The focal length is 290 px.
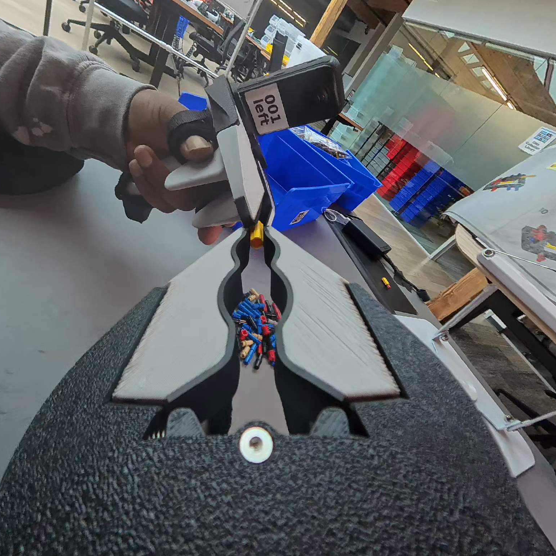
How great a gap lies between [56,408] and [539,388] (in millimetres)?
3743

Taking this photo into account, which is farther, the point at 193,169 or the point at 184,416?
the point at 193,169

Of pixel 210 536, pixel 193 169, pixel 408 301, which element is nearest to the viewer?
pixel 210 536

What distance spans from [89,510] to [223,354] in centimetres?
3.6

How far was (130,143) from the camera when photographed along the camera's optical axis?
0.231 metres

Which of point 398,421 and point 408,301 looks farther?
point 408,301

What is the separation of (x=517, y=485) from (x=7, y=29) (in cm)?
69.3

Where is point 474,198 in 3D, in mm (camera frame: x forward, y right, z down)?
(457, 299, -123)

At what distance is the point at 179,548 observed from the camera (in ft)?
0.139

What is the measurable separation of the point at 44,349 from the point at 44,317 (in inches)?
0.96

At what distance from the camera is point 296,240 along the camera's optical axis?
49.0 cm

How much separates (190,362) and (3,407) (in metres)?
0.157

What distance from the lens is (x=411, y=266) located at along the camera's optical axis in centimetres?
325.8

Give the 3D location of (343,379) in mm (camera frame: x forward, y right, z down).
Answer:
(70, 15, 23)

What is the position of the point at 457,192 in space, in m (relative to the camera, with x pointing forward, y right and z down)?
(4.476, 2.680, -1.311)

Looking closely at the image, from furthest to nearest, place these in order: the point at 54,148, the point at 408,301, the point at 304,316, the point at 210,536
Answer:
the point at 408,301 → the point at 54,148 → the point at 304,316 → the point at 210,536

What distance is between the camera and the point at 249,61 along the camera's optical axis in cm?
440.7

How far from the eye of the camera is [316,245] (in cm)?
52.3

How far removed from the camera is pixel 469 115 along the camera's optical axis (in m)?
3.998

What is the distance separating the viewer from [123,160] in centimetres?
24.0

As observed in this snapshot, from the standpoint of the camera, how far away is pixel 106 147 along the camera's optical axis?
23.5 cm

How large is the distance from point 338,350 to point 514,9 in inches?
227.88

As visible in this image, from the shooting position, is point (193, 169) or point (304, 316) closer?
point (304, 316)
